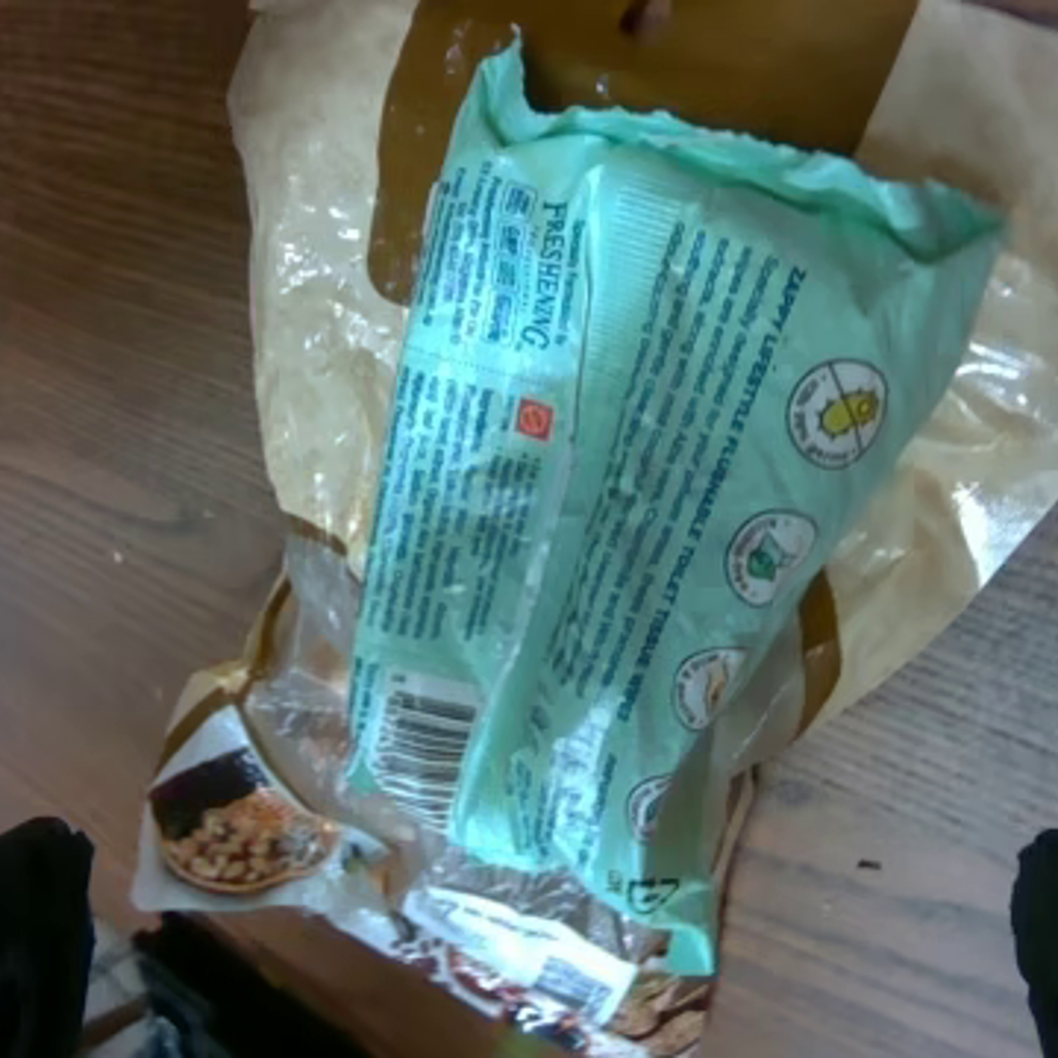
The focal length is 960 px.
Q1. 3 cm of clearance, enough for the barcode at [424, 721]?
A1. yes

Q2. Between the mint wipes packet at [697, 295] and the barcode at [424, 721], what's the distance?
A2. Approximately 7.7 cm.

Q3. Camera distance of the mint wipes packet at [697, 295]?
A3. The depth is 11.4 cm.

